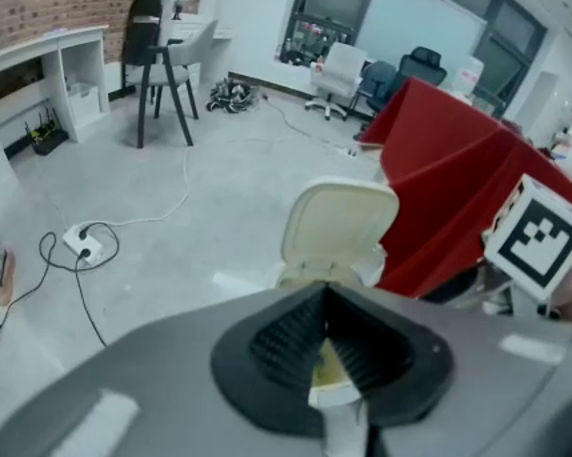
Comparing how far the point at (x=460, y=217) and the point at (x=160, y=177) are from the camera, the nearer is the point at (x=460, y=217).
Comparing how far the point at (x=456, y=57) and the point at (x=367, y=245) are from the camera, the nearer is the point at (x=367, y=245).
Along the camera's viewing axis, the point at (x=212, y=183) is 42.6 inches out.
The Euclidean distance from the point at (x=367, y=245) to the point at (x=456, y=57) measures 128.2 inches.
From the viewpoint of this photo, the point at (x=484, y=44) is 44.2 inches away.
Measured from the camera, the point at (x=447, y=15) is 43.2 inches away.
